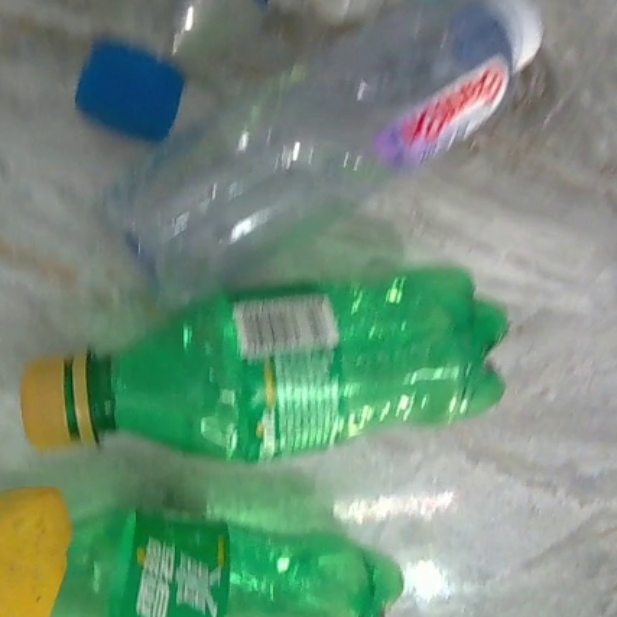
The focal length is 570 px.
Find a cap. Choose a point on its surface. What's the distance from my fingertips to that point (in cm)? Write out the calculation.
Where the fingertips would meet: pixel (348, 516), depth ≈ 9.3 cm
Cap: pixel (129, 91), depth ≈ 17.0 cm
Ahead = object depth − fingertip depth = 17.0 − 9.3 = 7.7 cm
Right of the fingertips ≈ -6.5 cm
Down from the fingertips ≈ -9.9 cm
Distance = √(ahead² + right² + down²) = √(7.7² + (-6.5)² + (-9.9)²) = 14.1 cm
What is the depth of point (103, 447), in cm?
21.1
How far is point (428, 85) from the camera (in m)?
0.196
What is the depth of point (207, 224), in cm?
18.2
